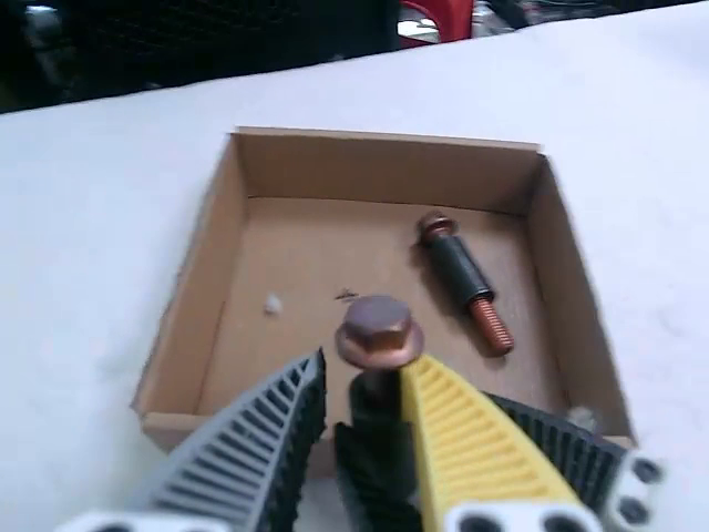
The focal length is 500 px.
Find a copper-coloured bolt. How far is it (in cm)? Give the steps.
Location: (456, 268)
Edges: (450, 292), (482, 275)
Span in the image = sqrt((482 - 450)^2 + (292 - 275)^2) = 36 px
True span: about 2.0 cm
Distance from the camera = focal length * true span / span in the image = 500 * 2.0 / 36 = 27.8 cm
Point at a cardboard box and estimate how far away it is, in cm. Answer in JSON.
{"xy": [308, 216], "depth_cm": 33.0}
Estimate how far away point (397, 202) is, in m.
0.33
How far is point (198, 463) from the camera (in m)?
0.09
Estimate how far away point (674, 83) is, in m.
0.40
